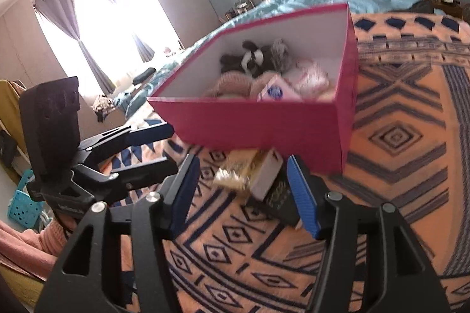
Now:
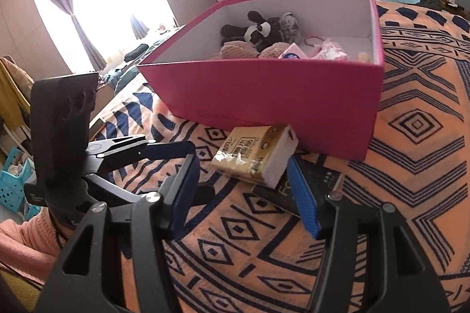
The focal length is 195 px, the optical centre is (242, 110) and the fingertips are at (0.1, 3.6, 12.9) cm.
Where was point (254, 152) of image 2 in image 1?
[245, 171]
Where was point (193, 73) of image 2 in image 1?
[194, 109]
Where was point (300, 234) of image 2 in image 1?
[286, 237]
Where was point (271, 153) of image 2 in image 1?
[257, 172]
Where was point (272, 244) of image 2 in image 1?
[263, 246]
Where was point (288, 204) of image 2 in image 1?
[276, 213]
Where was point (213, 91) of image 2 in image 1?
[211, 123]
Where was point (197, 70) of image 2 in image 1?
[197, 107]
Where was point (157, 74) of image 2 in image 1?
[165, 108]
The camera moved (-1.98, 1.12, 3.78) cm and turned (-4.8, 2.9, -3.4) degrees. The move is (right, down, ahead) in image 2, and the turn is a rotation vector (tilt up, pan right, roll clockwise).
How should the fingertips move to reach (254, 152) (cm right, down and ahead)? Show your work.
Match in image 1: (245, 171)
Lens distortion: small
With the camera's turn undone = (245, 171) rotated by (4.8, -2.9, 3.4) degrees = (232, 153)
Parallax in x = 232 - 254 = -22 px
Pixels from centre = 232 - 242 = -10 px
Depth = (focal length * move right - pixels from centre * move ahead) / parallax = (195 * (-1.98) - (-10) * 3.78) / (-22) = (-386.1 - (-37.8)) / (-22) = -348.3 / (-22) = 15.8 cm
Right of the camera = (x - centre x) * depth / focal length = (254 - 242) * 15.8 / 195 = 1.0 cm
Down from the camera = (y - centre y) * depth / focal length = (152 - 110) * 15.8 / 195 = 3.4 cm
Offset = (right, down, depth) - fingertips = (1.0, 3.4, 15.8) - (0.1, 3.6, 12.9) = (0.9, -0.2, 2.9) cm
Would closing now pinch that exact spot? no
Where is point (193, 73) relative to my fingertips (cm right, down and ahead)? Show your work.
Match in image 1: (194, 109)
Lens distortion: small
With the camera's turn undone = (194, 109) rotated by (4.8, -2.9, 3.4) degrees = (184, 89)
Parallax in y = 89 - 73 = 16 px
Pixels from centre = 89 - 110 = -21 px
Depth = (focal length * move down - pixels from centre * move ahead) / parallax = (195 * 1.12 - (-21) * 3.78) / 16 = (218.4 - (-79.38)) / 16 = 297.78 / 16 = 18.6 cm
Right of the camera ~ -4.9 cm
Down from the camera ~ -3.6 cm
Offset = (right, down, depth) - fingertips = (-4.9, -3.6, 18.6) - (0.1, 3.6, 12.9) = (-5.0, -7.2, 5.7) cm
Would closing now pinch that exact spot? no
